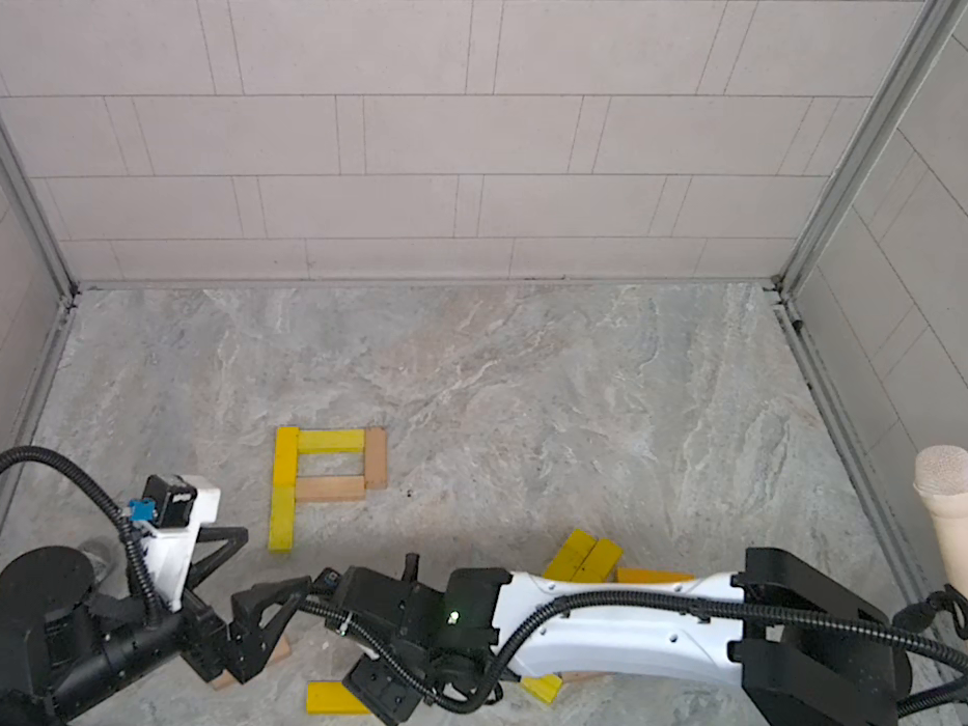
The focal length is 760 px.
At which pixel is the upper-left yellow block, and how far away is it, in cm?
(284, 438), 102.5 cm
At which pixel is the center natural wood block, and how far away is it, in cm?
(378, 436), 103.0 cm
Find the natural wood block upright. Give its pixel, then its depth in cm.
(317, 486), 98.6 cm
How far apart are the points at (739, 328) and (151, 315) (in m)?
0.909
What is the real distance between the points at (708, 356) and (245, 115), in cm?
75.0
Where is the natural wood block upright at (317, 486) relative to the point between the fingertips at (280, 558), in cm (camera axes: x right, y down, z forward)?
-0.6, 0.5, 35.2
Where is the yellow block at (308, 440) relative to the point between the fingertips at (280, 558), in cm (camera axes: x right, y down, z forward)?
-2.4, -4.8, 40.6
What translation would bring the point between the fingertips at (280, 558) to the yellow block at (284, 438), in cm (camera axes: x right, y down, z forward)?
-5.4, -5.3, 39.0
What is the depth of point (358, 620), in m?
0.607
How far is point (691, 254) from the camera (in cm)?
123.5
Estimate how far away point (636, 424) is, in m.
1.063
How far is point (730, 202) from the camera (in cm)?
115.6
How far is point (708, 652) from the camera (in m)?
0.461
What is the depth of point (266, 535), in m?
0.942
